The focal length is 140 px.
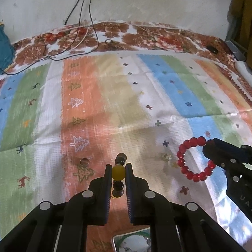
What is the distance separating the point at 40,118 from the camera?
1.020 ft

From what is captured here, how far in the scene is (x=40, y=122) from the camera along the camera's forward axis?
30.3 centimetres

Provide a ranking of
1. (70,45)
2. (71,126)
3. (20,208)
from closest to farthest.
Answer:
(20,208) < (71,126) < (70,45)

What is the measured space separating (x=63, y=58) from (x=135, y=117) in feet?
1.373

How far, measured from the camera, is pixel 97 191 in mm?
79

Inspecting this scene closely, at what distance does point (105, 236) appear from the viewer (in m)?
0.179

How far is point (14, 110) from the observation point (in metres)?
0.318

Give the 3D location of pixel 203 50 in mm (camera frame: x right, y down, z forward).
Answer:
(534, -520, 731)

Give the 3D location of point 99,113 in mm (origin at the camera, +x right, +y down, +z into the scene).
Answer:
(-67, -31, 339)

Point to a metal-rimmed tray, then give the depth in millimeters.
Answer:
[116, 251], 122 millimeters

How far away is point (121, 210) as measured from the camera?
215 mm

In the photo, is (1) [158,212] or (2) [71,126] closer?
(1) [158,212]

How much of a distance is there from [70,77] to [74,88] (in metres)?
0.061

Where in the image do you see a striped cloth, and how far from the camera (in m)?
[93, 103], 0.359 m

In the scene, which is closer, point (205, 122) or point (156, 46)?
point (205, 122)

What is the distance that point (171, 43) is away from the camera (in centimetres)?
69.5

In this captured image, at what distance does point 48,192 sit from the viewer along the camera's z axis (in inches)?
8.21

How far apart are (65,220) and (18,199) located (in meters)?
0.255

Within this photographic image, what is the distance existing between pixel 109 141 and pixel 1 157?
0.919ft
